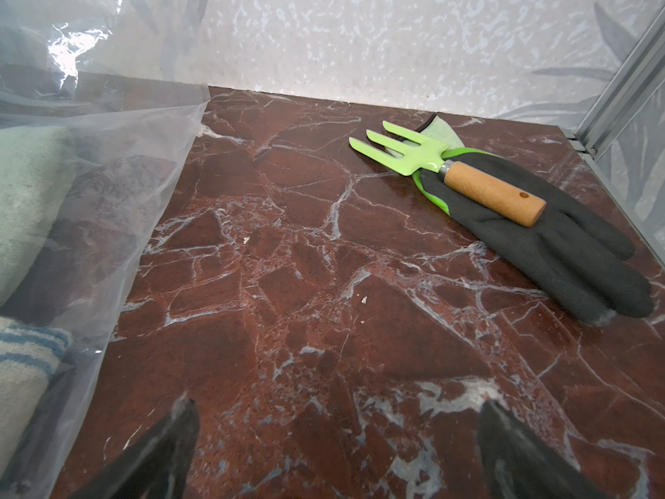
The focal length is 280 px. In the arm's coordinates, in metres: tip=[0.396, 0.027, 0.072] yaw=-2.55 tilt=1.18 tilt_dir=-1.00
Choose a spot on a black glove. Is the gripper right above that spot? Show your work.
Black glove: at (551, 242)
Going straight down, the gripper lands at: (332, 446)
Offset right in the picture ≈ 0.162 m
Offset up in the picture ≈ 0.121 m
Picture right, in the arm's axes = (cos(yaw), sin(yaw)) = (cos(-2.55), sin(-2.55)) = (-0.830, -0.558)
Picture up, in the arm's axes = (-sin(yaw), cos(yaw)) = (0.558, -0.830)
Move = offset right × picture right + offset up × picture up = 0.162 × (-0.830, -0.558) + 0.121 × (0.558, -0.830) = (-0.067, -0.191) m
Target = tip + move = (0.396, 0.027) + (-0.067, -0.191) = (0.329, -0.164) m
Length of the move = √((-0.067)² + (-0.191)²) = 0.202 m
Lined up (within 0.02 m)? 0.202 ≥ 0.02, so no
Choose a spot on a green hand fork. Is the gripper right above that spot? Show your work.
Green hand fork: at (404, 151)
Going straight down, the gripper lands at: (332, 446)
Offset right in the picture ≈ 0.069 m
Offset up in the picture ≈ 0.242 m
Picture right, in the arm's axes = (cos(yaw), sin(yaw)) = (cos(-2.55), sin(-2.55)) = (-0.830, -0.558)
Picture up, in the arm's axes = (-sin(yaw), cos(yaw)) = (0.558, -0.830)
Move = offset right × picture right + offset up × picture up = 0.069 × (-0.830, -0.558) + 0.242 × (0.558, -0.830) = (0.078, -0.239) m
Target = tip + move = (0.396, 0.027) + (0.078, -0.239) = (0.474, -0.212) m
Length of the move = √(0.078² + (-0.239)²) = 0.251 m
Lined up (within 0.02 m)? 0.251 ≥ 0.02, so no
